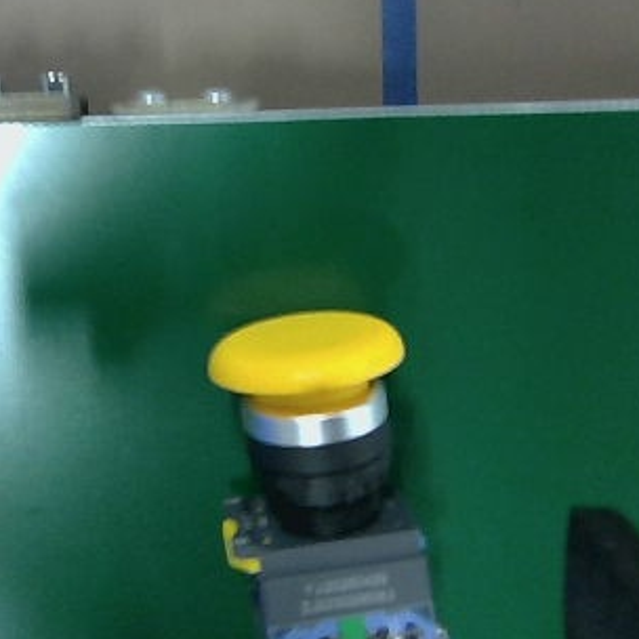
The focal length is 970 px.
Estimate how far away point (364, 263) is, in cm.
21.5
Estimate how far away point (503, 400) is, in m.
0.219
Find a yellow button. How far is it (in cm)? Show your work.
Pixel: (312, 362)
Edges: (209, 362), (400, 362)
Apparent size = 400 − 209 = 191 px
Physical size ≈ 4.2 cm
Depth = focal length × physical size ÷ apparent size = 970 × 4.2 ÷ 191 = 21.3 cm
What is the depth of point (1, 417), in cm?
21.6
